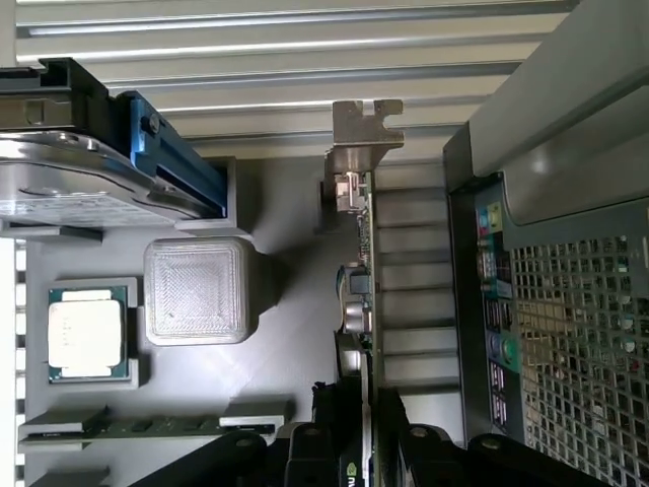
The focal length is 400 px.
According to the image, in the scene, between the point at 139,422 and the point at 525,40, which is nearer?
the point at 139,422

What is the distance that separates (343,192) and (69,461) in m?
0.234

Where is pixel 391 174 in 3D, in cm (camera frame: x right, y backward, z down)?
(4.3, -25.4, -4.7)

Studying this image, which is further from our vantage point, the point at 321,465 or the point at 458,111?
the point at 458,111

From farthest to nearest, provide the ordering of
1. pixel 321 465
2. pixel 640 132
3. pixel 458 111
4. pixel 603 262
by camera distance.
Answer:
pixel 458 111 > pixel 603 262 > pixel 640 132 > pixel 321 465

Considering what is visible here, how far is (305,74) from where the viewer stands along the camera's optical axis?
0.259 meters

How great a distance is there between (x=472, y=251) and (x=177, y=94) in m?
0.210

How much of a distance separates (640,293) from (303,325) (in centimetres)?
17.0

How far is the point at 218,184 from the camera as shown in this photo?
20.6 centimetres

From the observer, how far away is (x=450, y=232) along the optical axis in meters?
0.242

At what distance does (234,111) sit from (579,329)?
223mm

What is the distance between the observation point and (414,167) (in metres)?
0.254

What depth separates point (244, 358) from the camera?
24.2cm

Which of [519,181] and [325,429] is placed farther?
[519,181]

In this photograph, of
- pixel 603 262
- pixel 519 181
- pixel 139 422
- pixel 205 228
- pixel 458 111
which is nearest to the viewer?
pixel 603 262

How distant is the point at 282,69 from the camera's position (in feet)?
0.851

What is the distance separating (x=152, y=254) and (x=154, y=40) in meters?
0.220

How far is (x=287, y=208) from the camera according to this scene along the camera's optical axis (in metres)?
0.248

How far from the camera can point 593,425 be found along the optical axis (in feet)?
0.457

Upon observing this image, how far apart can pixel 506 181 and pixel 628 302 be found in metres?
0.090

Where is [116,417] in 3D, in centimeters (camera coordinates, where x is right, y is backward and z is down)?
(-12.5, -23.8, 10.2)

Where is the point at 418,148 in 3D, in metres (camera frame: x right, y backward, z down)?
(0.060, -0.255, -0.064)

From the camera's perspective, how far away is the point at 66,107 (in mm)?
98
